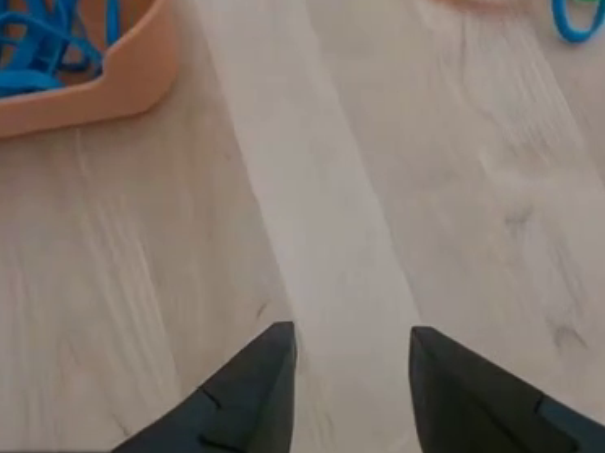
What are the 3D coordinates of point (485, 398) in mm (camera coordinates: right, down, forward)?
(25, 24, 72)

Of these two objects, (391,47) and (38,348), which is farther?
(391,47)

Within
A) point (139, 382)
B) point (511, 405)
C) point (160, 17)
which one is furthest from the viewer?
point (139, 382)

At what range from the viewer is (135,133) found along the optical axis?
8.61 inches

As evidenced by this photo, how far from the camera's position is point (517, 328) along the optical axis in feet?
0.66

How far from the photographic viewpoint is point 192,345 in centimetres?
19.6

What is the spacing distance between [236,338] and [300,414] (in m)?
0.04

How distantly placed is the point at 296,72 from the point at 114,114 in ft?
0.25

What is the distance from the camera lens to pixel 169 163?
21.6 centimetres

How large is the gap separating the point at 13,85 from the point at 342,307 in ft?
0.50

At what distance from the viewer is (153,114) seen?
0.726 feet

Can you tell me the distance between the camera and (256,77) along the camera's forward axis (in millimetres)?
227

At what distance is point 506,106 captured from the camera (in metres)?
0.23

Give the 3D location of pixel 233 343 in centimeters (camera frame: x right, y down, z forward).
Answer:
(-2.6, 4.4, 19.7)

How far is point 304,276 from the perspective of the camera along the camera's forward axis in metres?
0.20

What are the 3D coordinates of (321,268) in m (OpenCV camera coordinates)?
(0.007, 0.017, 0.206)

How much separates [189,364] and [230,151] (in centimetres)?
8.6

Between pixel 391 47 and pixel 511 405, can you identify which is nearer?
pixel 511 405

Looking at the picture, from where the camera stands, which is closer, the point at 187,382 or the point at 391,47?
the point at 187,382

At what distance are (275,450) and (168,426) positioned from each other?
0.02 metres

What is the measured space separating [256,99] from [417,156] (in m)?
0.07

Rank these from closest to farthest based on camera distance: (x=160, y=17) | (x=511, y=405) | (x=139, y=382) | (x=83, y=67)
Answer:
(x=511, y=405) → (x=160, y=17) → (x=139, y=382) → (x=83, y=67)

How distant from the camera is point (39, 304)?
19.8 centimetres
